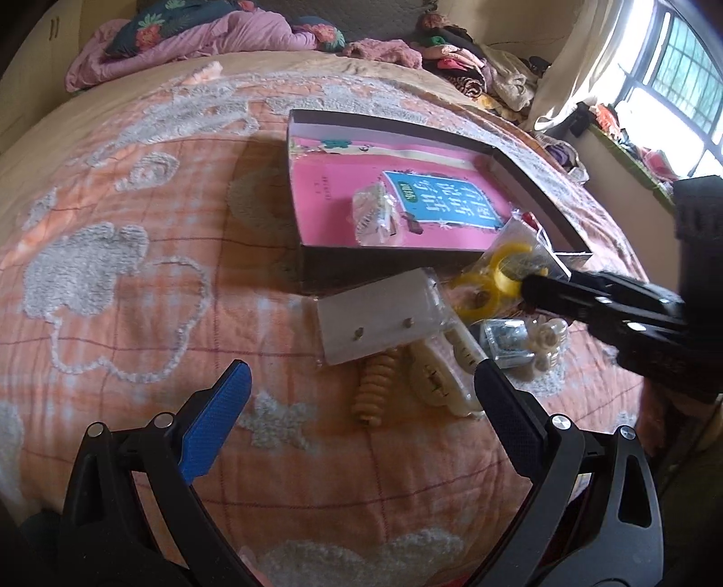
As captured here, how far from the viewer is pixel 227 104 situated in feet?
1.105

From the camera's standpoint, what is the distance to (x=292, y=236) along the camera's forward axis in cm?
19.2

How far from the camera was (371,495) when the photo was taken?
0.109 metres

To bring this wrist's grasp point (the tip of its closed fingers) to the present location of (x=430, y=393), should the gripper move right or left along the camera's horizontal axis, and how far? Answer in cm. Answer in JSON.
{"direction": "right", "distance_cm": 3.9}

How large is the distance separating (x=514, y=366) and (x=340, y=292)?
5.13 inches

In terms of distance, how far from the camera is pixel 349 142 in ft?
0.984

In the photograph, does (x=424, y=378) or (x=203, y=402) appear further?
(x=424, y=378)

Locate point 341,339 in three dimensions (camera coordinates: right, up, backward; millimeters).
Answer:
(-10, -27, -144)

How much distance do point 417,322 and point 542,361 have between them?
0.113 meters

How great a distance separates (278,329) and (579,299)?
16.4cm

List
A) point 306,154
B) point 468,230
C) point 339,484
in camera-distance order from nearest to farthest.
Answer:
point 339,484, point 468,230, point 306,154

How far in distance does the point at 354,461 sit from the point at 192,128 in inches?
15.68

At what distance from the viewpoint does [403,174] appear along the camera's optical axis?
27.6cm

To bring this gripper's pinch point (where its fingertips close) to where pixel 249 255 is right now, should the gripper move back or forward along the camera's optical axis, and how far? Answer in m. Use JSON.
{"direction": "forward", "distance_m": 0.041}

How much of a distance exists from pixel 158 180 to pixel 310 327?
21.6 centimetres

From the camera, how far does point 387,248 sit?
5.78 inches

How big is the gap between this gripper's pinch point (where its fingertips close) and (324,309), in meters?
0.040

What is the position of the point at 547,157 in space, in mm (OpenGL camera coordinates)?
(499, 347, -559)

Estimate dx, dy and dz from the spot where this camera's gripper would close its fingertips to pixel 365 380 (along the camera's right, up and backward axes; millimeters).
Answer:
(3, -13, -8)

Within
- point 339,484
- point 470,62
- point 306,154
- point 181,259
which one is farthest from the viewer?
point 470,62

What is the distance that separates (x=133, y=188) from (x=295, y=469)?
276 millimetres

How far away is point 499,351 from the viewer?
16.0 centimetres

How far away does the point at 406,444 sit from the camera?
12.9cm

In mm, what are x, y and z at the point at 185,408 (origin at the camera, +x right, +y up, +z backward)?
(-55, -38, -69)

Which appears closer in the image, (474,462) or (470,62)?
(474,462)

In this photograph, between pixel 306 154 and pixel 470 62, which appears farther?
pixel 470 62

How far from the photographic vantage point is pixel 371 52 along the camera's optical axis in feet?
3.308
